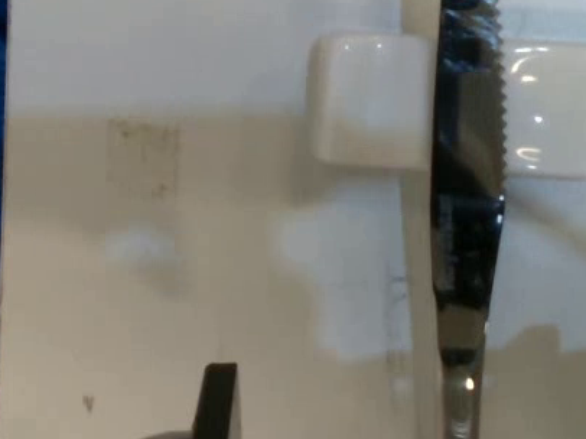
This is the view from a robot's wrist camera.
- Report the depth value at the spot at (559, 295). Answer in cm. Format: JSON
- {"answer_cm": 23.1}
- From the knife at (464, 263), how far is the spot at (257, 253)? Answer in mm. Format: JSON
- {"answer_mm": 55}
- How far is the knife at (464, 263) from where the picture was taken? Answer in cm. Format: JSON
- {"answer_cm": 21.4}
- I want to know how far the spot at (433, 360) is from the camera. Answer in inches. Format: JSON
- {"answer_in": 9.3}
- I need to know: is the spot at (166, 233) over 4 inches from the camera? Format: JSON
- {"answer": true}
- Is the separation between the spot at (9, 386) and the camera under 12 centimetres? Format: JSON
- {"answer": false}
